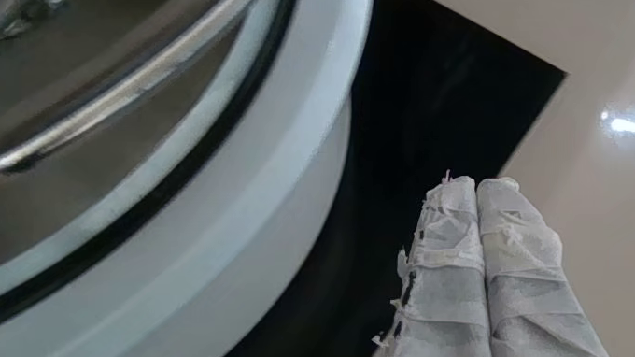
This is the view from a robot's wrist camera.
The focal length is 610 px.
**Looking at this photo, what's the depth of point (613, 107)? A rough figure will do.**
33 centimeters

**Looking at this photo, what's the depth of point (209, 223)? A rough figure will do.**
17 centimeters

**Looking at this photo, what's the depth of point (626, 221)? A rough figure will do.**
29 centimeters

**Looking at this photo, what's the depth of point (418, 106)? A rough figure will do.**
33 centimeters

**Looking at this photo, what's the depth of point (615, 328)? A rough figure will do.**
27 centimeters

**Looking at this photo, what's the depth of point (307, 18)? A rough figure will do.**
20 centimeters

